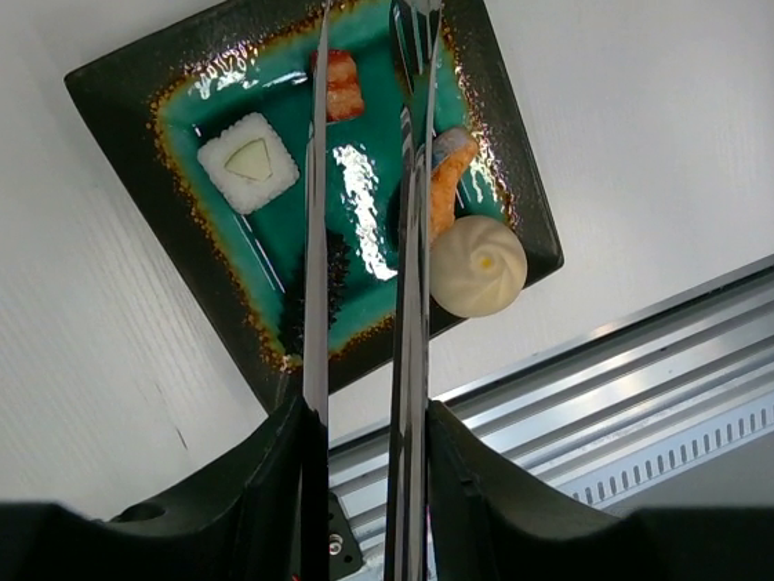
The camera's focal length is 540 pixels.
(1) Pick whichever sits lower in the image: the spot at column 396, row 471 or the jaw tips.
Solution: the spot at column 396, row 471
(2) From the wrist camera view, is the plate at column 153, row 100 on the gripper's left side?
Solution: yes
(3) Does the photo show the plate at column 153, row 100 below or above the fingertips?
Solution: above
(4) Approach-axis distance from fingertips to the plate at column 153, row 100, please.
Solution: 0.173 m
